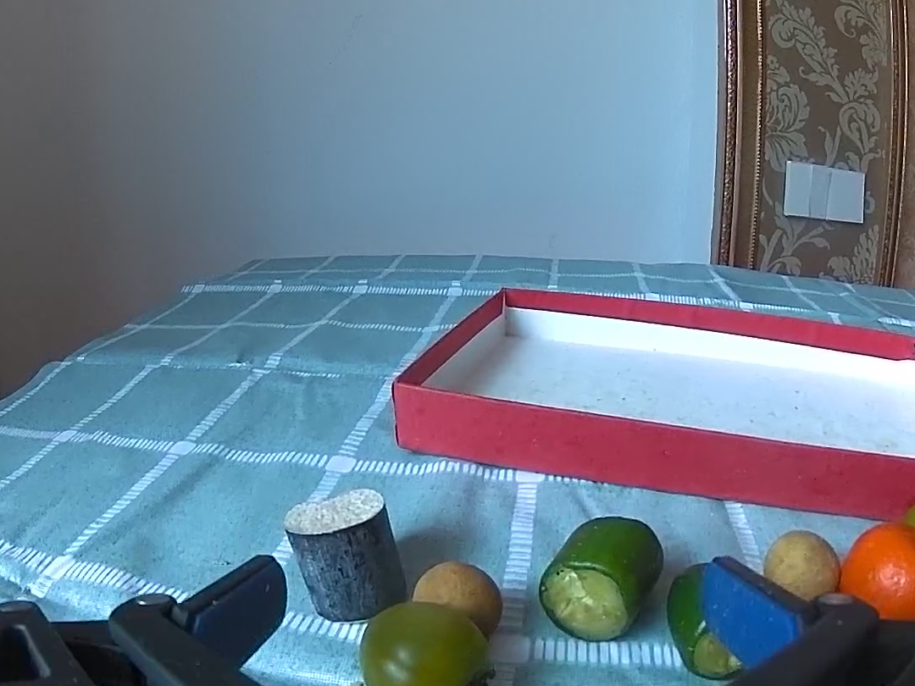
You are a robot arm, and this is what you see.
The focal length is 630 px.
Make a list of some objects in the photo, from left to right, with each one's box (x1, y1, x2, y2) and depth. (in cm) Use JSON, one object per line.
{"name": "black cylindrical vegetable piece", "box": [285, 490, 408, 622], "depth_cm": 19.0}
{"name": "green cucumber piece", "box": [539, 517, 663, 641], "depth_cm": 18.2}
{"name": "green cucumber piece", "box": [666, 564, 742, 680], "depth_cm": 16.6}
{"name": "white wall switch", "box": [783, 161, 865, 223], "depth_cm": 89.4}

